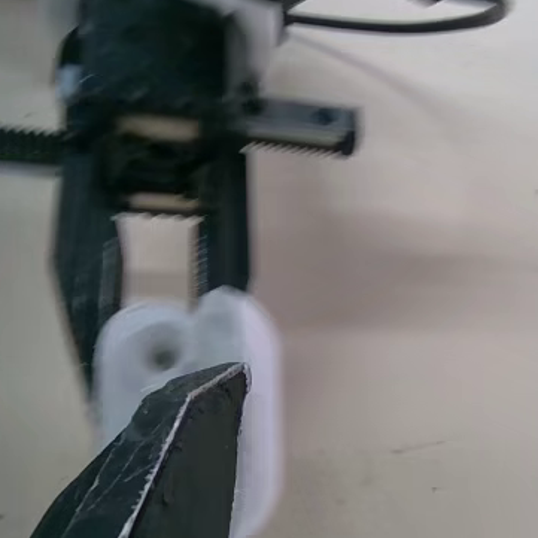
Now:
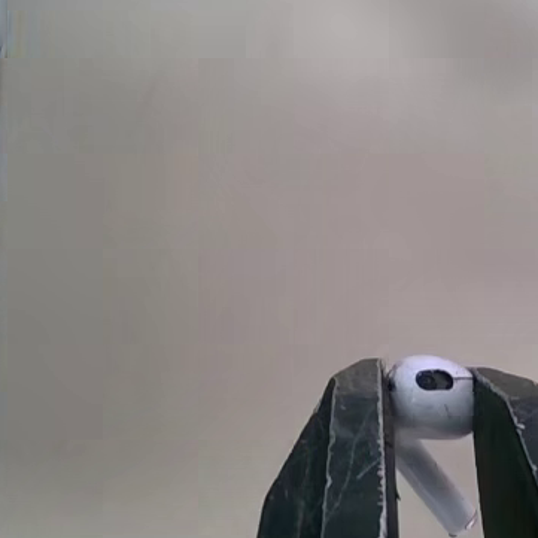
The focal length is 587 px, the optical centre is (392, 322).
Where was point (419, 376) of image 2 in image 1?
moved
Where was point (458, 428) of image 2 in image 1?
on the gripper
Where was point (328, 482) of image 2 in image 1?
on the gripper
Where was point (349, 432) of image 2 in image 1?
on the gripper
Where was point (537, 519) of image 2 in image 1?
on the gripper
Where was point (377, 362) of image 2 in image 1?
on the gripper
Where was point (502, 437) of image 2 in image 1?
on the gripper
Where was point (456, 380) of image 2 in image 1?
moved
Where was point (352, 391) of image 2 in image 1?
on the gripper
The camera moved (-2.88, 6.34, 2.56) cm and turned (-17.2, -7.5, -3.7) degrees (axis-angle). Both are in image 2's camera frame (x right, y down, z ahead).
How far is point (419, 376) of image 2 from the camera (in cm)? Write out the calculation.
Match in image 1: it moved, so can't triangulate
Depth by eye ≈ 9.2 cm
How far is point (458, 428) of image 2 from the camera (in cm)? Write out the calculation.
Match in image 1: it moves with the camera, so can't triangulate
Depth by eye ≈ 9.1 cm
